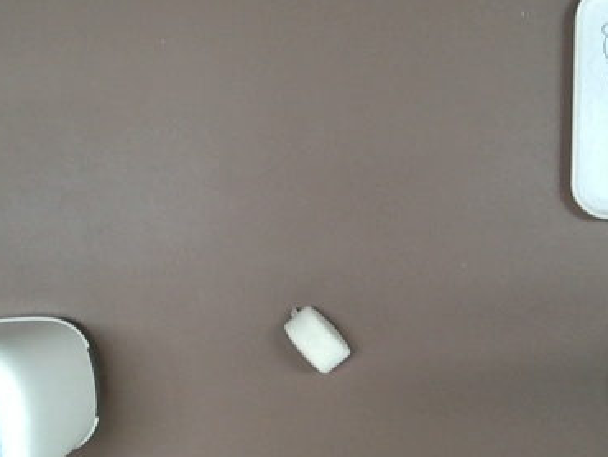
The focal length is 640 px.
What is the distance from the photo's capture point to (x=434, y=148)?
0.632m

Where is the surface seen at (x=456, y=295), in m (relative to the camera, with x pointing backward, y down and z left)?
(-0.625, 0.066, -0.148)

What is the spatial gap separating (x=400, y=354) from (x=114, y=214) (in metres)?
0.314

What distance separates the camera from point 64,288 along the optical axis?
0.622 meters

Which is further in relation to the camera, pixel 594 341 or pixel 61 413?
pixel 594 341

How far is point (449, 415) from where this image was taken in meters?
0.619

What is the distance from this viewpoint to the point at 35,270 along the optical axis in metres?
0.623

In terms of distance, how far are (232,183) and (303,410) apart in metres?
0.234

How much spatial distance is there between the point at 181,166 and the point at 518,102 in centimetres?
33.3

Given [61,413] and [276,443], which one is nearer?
[61,413]

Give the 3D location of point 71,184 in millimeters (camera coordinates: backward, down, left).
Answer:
(-628, -43, 231)

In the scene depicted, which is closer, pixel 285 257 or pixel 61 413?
pixel 61 413

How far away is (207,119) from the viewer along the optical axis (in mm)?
631

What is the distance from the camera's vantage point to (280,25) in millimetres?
636

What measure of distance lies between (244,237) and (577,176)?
0.327 meters

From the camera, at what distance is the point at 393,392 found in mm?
620

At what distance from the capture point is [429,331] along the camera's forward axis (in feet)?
2.044

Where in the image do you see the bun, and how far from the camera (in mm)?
(316, 339), 586 mm
